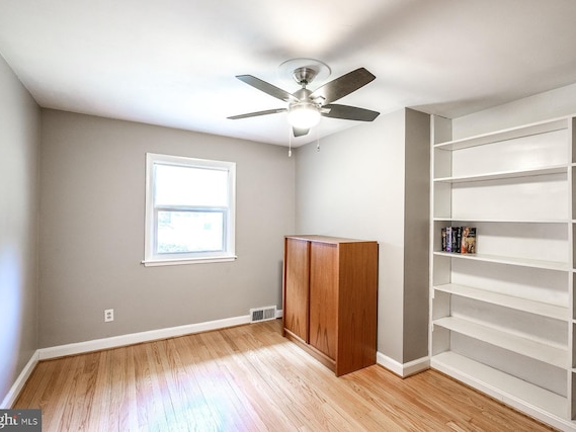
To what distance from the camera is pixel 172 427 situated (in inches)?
76.4

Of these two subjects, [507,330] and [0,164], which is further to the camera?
[507,330]

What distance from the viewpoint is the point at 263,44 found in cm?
165

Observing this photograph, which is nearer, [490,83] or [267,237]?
[490,83]

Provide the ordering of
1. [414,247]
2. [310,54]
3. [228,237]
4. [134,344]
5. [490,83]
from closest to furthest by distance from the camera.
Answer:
[310,54] < [490,83] < [414,247] < [134,344] < [228,237]

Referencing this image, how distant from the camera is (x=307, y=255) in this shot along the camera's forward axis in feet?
10.0

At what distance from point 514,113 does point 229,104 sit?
2421mm

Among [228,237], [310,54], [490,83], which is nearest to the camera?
[310,54]

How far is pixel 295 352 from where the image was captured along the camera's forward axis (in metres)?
3.01

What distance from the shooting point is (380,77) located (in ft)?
6.64

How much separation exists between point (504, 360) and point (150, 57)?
11.8 feet

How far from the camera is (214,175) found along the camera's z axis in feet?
12.1

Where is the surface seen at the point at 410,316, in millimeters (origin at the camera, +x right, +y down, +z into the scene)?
(1123, 916, 2599)

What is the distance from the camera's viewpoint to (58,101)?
2.63 metres

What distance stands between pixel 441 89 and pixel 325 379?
2575 millimetres

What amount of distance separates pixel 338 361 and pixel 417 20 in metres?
2.56

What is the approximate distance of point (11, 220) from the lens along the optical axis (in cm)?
214

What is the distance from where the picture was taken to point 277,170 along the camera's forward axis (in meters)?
4.08

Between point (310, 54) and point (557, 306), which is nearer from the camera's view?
point (310, 54)

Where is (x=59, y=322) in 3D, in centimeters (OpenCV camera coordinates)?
(-222, 104, 287)

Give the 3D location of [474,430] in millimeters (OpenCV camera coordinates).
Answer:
(1250, 1437, 1893)

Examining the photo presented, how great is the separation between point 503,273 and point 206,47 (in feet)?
9.40

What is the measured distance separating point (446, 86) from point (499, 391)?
7.83ft
